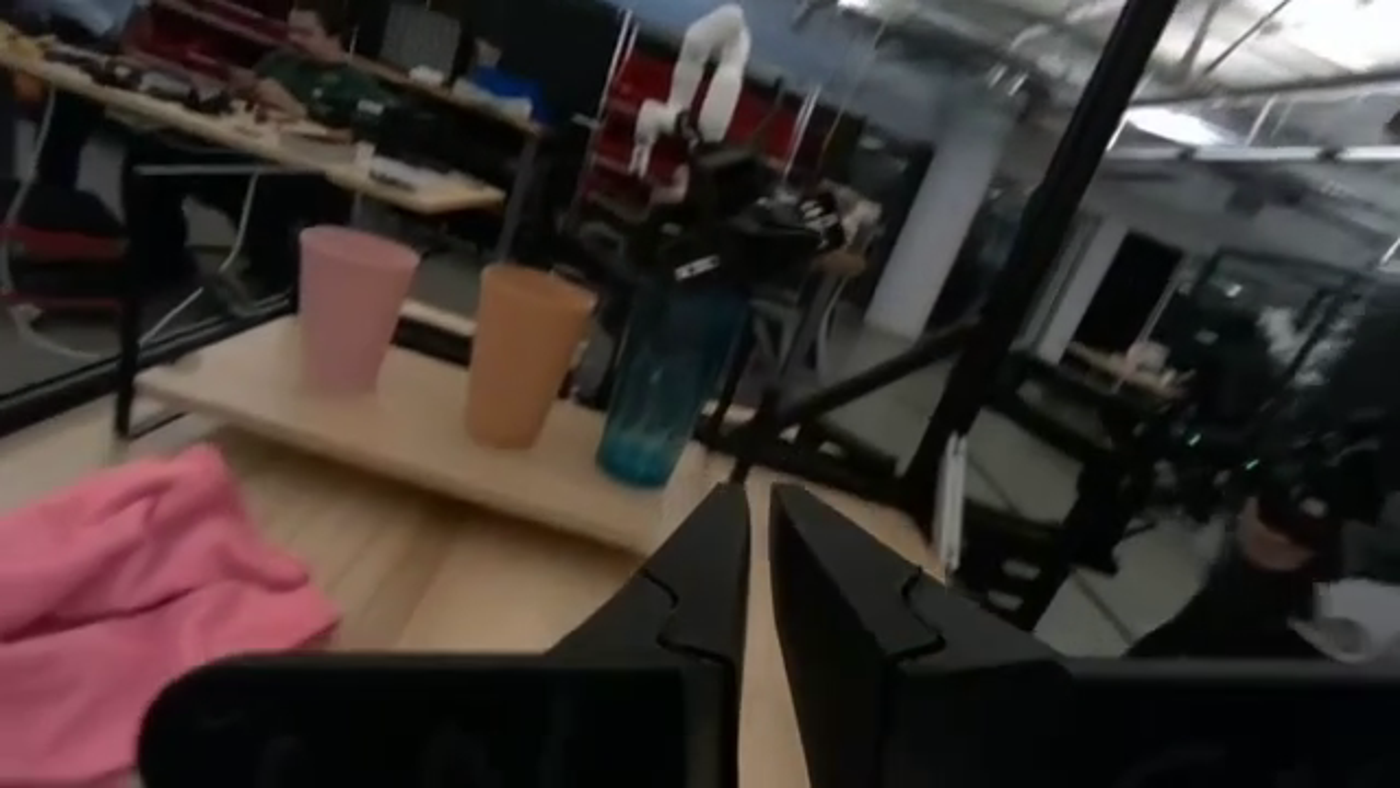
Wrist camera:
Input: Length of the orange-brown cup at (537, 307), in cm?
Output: I'd put the orange-brown cup at (537, 307) at 13.7 centimeters.
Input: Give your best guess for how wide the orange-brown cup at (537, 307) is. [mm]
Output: I'd put it at 69 millimeters.
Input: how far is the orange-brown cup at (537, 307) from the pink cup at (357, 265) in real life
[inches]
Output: About 5.1 inches apart.
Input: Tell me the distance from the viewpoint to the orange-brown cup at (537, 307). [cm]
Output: The camera is 49.7 centimeters from the orange-brown cup at (537, 307).
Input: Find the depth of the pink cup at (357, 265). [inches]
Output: Depth: 19.5 inches.
